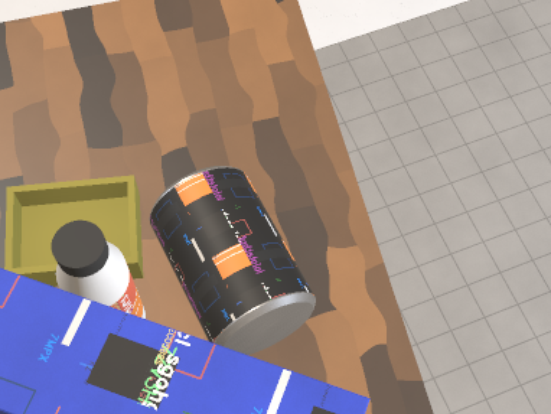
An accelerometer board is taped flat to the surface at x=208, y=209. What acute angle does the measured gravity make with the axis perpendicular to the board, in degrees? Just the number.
5
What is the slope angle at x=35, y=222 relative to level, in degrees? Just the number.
0
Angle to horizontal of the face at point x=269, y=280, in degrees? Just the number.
16
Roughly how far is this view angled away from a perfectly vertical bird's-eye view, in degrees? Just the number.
28
